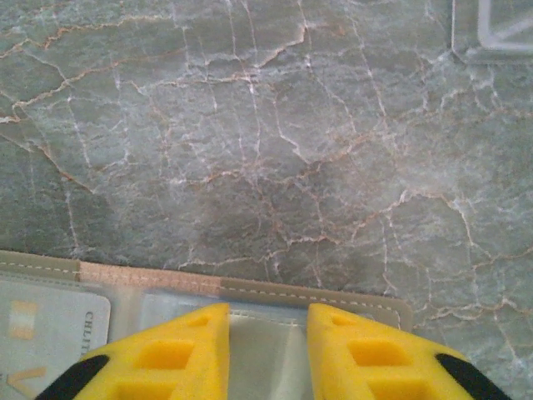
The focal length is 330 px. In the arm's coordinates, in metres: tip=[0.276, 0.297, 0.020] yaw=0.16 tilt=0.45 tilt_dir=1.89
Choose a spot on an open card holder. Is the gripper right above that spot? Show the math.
Open card holder: pixel (354, 303)
Going straight down, the gripper lands at: (272, 311)
Error right in the picture ≈ 0.025 m
Error up in the picture ≈ 0.003 m
Picture right, in the arm's axes = (cos(yaw), sin(yaw)) = (cos(0.16), sin(0.16)) = (0.987, 0.159)
Picture up, in the arm's axes = (-sin(yaw), cos(yaw)) = (-0.159, 0.987)
Move = error right × picture right + error up × picture up = 0.025 × (0.987, 0.159) + 0.003 × (-0.159, 0.987) = (0.024, 0.007) m
Goal = tip + move = (0.276, 0.297) + (0.024, 0.007) = (0.300, 0.304) m
Length of the move = √(0.024² + 0.007²) = 0.025 m
Lined up (within 0.02 m)? 0.025 ≥ 0.02, so no
